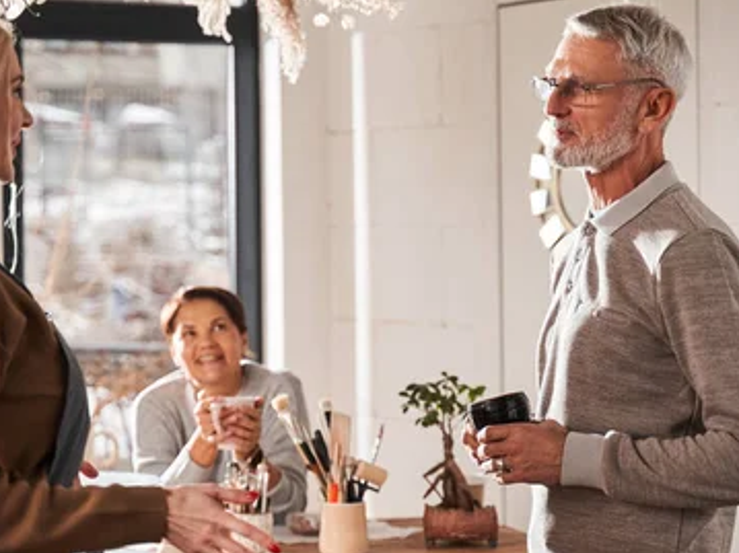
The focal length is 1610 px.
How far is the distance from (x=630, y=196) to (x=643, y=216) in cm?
4

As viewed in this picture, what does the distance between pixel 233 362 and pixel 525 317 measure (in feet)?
2.69

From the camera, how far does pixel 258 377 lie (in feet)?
12.6

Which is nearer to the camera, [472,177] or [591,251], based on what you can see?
[591,251]

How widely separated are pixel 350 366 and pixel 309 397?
15cm

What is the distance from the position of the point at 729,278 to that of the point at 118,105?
3.01 metres

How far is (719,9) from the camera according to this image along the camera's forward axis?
3620mm

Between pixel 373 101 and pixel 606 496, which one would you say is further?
pixel 373 101

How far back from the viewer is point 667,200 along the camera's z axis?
218 centimetres

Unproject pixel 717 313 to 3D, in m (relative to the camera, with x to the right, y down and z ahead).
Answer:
(0.45, 0.05, 2.06)

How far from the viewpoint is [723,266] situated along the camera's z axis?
6.85ft

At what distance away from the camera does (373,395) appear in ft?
15.0

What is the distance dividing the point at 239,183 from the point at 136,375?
66cm

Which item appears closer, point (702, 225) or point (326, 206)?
point (702, 225)

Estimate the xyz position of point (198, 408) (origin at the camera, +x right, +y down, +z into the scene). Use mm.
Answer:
(-358, 276, 3372)

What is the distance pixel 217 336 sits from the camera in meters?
3.76

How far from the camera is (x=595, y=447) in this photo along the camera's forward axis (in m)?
2.13

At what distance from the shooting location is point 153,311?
479 centimetres

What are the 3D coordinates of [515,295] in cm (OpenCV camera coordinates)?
(38, 5, 419)

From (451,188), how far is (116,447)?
1.25m

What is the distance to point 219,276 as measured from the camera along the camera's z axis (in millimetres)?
4890
